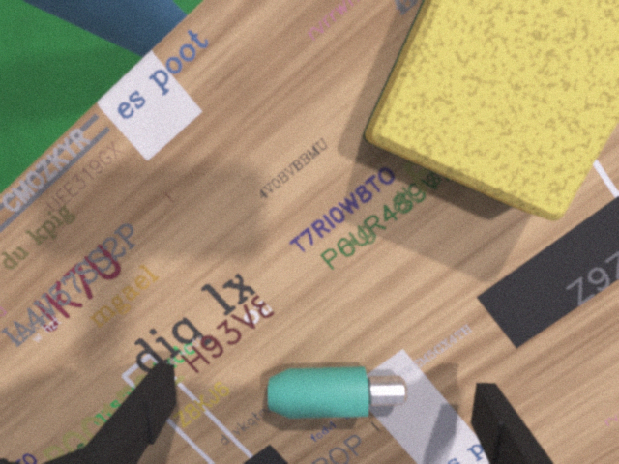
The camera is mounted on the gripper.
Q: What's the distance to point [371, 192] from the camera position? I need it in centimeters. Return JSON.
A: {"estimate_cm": 14.0}
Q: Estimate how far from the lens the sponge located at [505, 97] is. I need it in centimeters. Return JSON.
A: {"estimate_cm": 10.7}
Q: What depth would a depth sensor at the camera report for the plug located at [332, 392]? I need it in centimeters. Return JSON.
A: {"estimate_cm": 13.9}
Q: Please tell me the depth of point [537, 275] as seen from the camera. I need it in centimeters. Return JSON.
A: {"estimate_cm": 14.5}
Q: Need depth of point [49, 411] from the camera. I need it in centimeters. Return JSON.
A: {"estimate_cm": 16.0}
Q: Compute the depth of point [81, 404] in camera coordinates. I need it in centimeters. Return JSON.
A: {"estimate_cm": 15.9}
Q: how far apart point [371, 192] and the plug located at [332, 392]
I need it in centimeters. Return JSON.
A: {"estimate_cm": 6.9}
